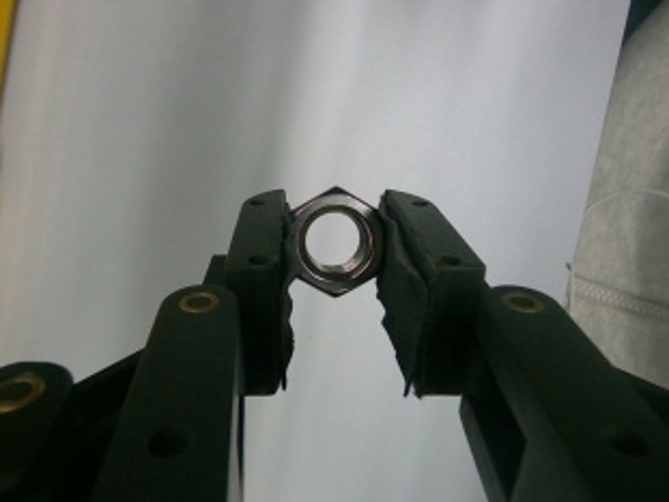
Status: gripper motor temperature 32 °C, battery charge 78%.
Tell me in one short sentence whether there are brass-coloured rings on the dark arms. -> Yes, there are brass-coloured rings on the dark arms.
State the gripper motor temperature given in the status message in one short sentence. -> The gripper motor temperature is 32 °C.
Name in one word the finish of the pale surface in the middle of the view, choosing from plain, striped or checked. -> Plain
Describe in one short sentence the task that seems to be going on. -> A robotic gripper is holding a metal hex nut above a pale surface.
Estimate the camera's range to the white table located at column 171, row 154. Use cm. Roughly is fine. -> 23
